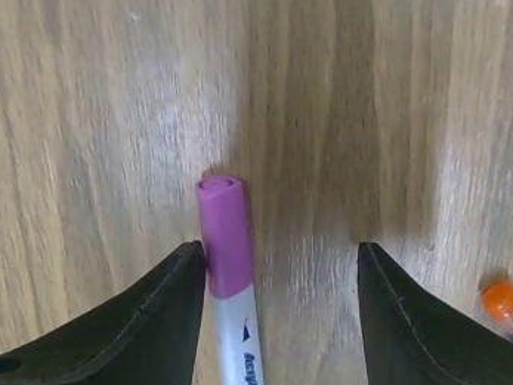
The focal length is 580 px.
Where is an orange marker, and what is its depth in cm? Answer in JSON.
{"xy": [503, 302], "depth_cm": 15.7}
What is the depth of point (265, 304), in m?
0.169
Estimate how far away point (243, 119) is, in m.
0.148
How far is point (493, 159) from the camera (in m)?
0.149
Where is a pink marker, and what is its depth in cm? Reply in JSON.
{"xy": [221, 194], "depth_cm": 15.1}
